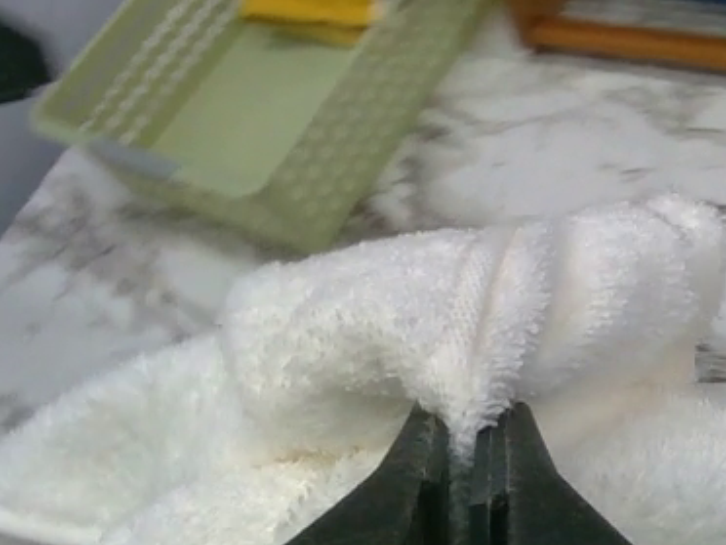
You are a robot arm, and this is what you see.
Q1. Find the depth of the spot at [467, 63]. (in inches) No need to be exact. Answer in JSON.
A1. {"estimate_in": 23}

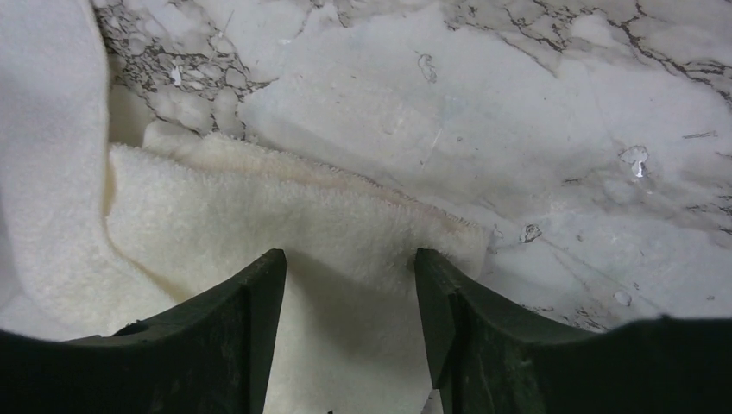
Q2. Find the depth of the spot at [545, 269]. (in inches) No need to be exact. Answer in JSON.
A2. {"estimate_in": 6}

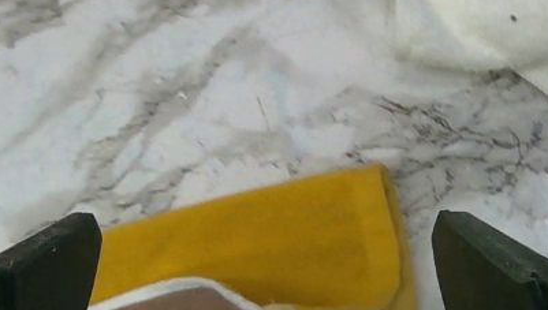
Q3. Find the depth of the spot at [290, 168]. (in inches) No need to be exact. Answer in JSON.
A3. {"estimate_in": 12}

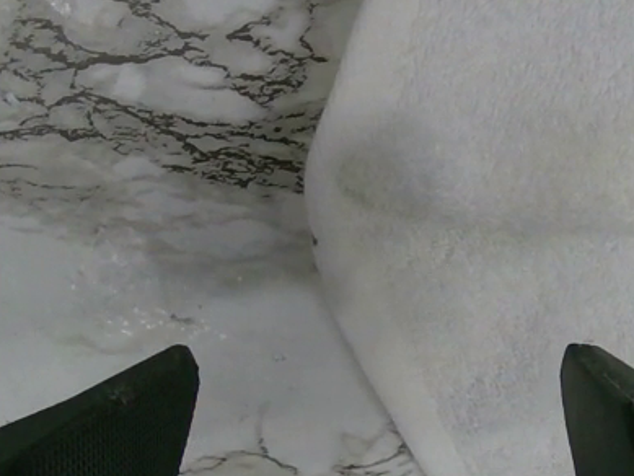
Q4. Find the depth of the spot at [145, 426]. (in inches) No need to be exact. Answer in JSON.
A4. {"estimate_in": 5}

